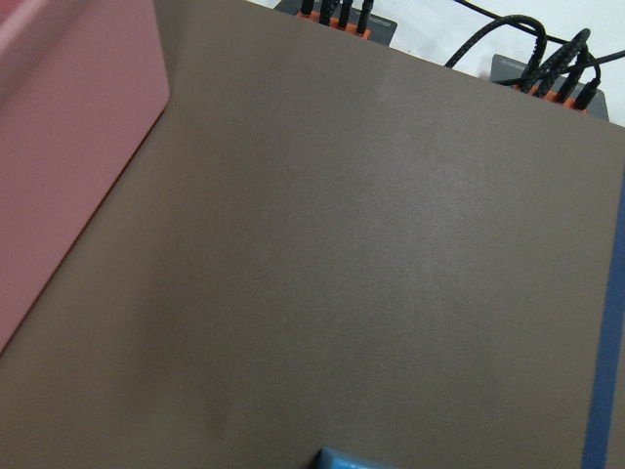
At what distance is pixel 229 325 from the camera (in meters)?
0.195

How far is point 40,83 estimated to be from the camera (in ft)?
0.431

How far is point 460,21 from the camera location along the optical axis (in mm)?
403

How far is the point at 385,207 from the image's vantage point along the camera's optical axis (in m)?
0.220

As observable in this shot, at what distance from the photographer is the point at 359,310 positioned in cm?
20.2

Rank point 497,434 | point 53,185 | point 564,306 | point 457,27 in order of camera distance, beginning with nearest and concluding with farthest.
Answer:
point 53,185 < point 497,434 < point 564,306 < point 457,27

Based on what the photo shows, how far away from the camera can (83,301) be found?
0.193 m

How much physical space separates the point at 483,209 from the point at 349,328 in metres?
0.091

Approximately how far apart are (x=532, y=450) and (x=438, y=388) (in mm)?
45

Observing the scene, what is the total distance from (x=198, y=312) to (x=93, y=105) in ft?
0.302

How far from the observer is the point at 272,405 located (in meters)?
0.186

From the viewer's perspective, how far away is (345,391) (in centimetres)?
19.0

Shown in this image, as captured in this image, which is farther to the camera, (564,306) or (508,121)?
(508,121)

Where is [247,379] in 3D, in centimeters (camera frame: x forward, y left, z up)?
(18.8, 2.8, -6.1)

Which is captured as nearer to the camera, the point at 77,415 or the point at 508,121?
the point at 77,415

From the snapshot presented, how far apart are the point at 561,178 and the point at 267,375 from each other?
17.7 cm

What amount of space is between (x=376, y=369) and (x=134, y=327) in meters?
0.105

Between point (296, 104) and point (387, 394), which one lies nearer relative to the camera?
point (387, 394)

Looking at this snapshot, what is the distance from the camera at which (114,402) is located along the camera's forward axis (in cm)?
18.1

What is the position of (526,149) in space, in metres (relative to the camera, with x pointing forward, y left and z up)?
(0.238, -0.112, 0.044)

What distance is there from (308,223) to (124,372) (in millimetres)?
101

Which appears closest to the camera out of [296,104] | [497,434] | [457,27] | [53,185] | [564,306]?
[53,185]

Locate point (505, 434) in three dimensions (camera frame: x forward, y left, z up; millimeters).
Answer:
(189, -80, -85)
